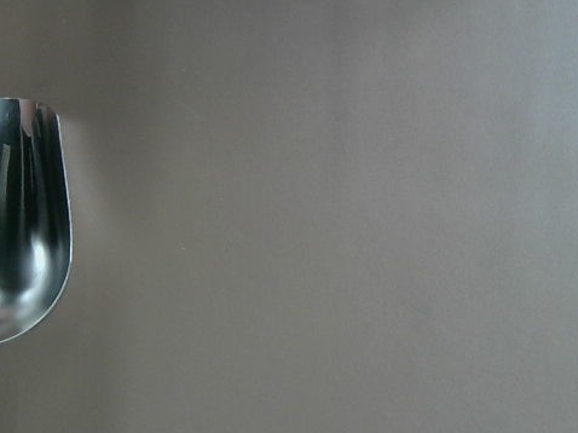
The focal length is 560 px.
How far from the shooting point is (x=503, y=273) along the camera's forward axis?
380 mm

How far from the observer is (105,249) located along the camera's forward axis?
1.138 feet

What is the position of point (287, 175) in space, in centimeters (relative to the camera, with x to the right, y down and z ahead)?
(-0.1, -2.6, 36.0)

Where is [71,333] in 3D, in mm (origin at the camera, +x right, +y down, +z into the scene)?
(-136, 73, 344)

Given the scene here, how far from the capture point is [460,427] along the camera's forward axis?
1.242 feet

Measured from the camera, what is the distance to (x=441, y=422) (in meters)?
0.38

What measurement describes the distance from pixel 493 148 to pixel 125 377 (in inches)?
11.11

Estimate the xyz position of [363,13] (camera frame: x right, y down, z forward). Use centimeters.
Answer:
(4.8, -13.2, 36.4)

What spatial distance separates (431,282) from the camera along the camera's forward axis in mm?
374

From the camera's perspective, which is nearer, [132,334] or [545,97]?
[132,334]

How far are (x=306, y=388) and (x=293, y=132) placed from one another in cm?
16.6

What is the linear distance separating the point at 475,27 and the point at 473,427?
10.47 inches

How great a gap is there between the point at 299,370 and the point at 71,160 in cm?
19.7

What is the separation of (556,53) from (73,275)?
349 mm

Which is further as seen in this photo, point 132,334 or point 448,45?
point 448,45

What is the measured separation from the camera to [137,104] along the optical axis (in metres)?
0.35

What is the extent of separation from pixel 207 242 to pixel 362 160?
114 mm

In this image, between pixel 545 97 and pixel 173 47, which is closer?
pixel 173 47

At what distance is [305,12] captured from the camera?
35.9cm

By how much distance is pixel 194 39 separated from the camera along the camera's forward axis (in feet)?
1.15

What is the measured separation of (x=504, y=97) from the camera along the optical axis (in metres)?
0.38
